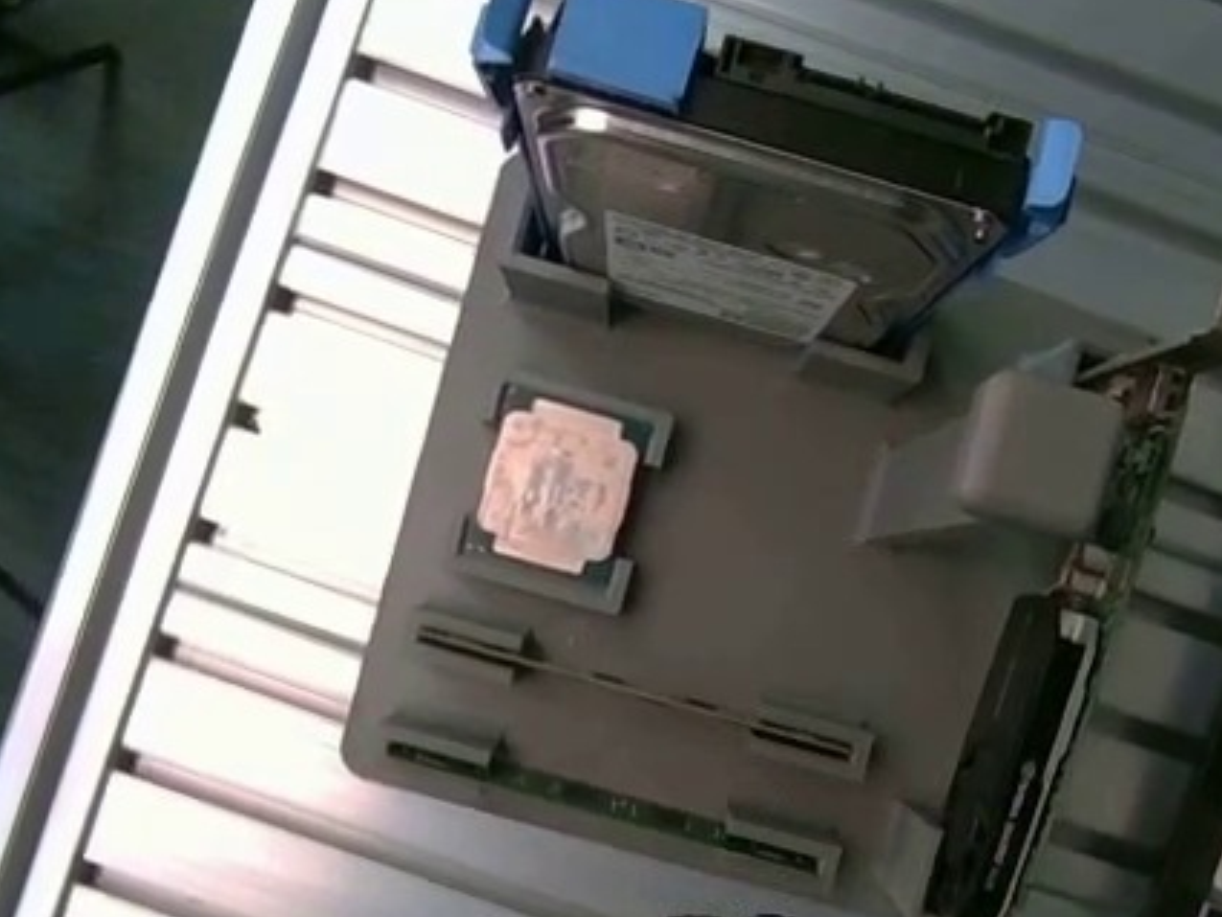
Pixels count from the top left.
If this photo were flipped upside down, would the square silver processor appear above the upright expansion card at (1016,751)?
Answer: no
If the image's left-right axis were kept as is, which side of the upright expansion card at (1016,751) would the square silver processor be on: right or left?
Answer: left
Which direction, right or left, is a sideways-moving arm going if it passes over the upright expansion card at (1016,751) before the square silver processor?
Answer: left
